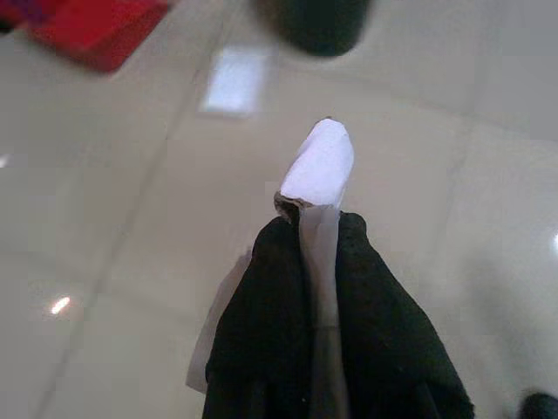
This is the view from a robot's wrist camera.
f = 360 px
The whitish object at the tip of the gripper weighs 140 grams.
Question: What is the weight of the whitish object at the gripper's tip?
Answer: It weighs 140 grams.

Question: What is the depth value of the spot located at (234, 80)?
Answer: The camera is 765 millimetres from the spot located at (234, 80).

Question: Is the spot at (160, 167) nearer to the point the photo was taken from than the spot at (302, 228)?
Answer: No.

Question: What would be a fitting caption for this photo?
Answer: A dark gripper holds a whitish object above a shiny tiled floor.

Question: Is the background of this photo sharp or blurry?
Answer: The background is blurry.

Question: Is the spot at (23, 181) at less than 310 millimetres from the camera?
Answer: No.

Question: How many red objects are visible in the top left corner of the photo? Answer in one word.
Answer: One

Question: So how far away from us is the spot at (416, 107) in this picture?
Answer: It's about 750 millimetres away.

